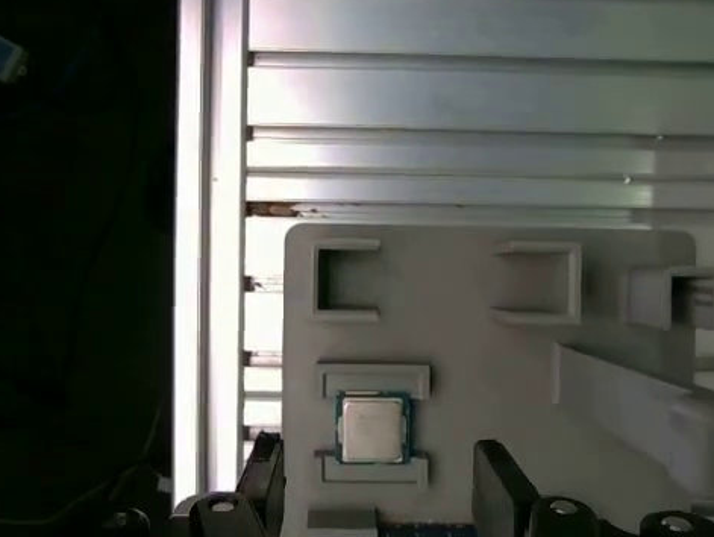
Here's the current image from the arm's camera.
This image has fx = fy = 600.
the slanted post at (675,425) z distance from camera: 187 millimeters.
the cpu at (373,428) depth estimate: 301 millimeters.
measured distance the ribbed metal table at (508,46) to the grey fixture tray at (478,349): 163 millimeters.
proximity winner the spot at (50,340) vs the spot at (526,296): The spot at (526,296).
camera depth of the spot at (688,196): 324 millimeters.
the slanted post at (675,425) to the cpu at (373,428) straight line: 149 millimeters.
